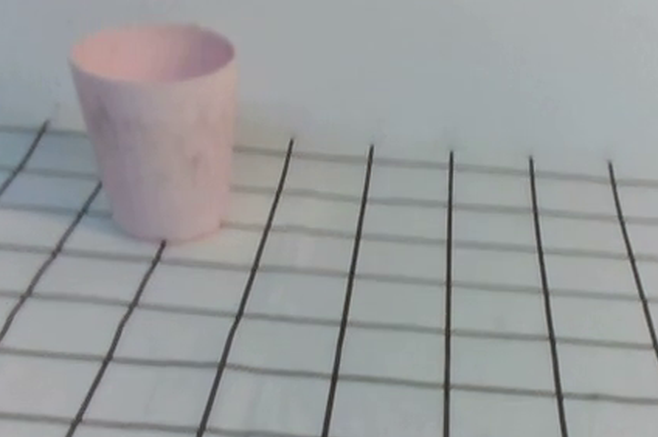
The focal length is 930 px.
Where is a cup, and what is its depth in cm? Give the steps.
Position in the image: (157, 129)
Opposite edges: (89, 134), (233, 134)
Size in pixels = 233 − 89 = 144 px
True size ≈ 6.4 cm
Distance = focal length × true size / size in pixels = 930 × 6.4 / 144 = 41.3 cm
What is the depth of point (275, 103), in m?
0.52
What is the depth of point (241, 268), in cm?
43.3
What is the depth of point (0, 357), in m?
0.38
